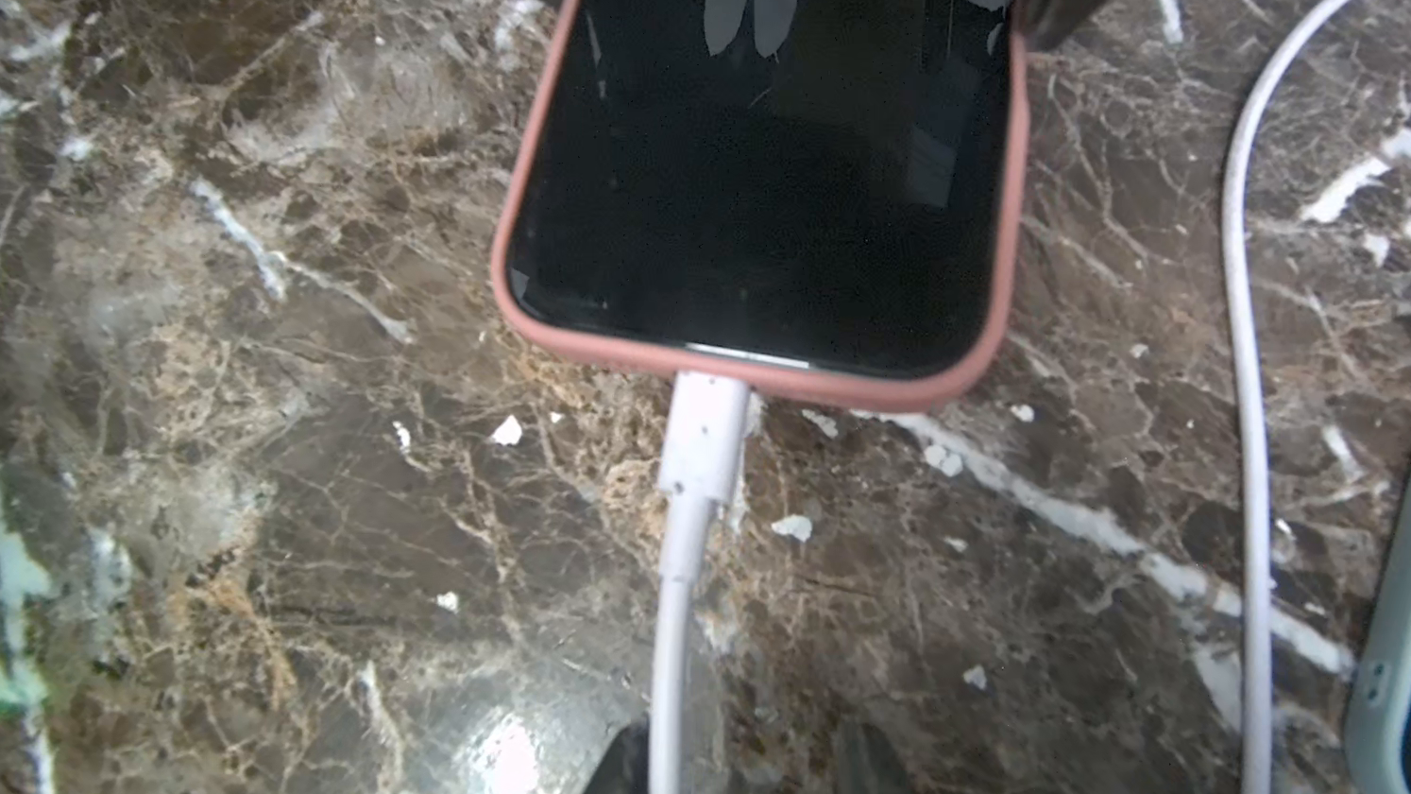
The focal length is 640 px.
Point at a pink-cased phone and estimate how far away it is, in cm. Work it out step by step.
Location: (774, 127)
Endpoints: (546, 82), (1024, 109)
Span in the image = √((1024 − 546)² + (109 − 82)²) = 479 px
Actual span ≈ 6.6 cm
Depth = focal length × actual span / span in the image = 640 × 6.6 / 479 = 8.8 cm
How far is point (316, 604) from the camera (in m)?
0.139
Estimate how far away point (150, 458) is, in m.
0.151
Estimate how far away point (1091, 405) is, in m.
0.137
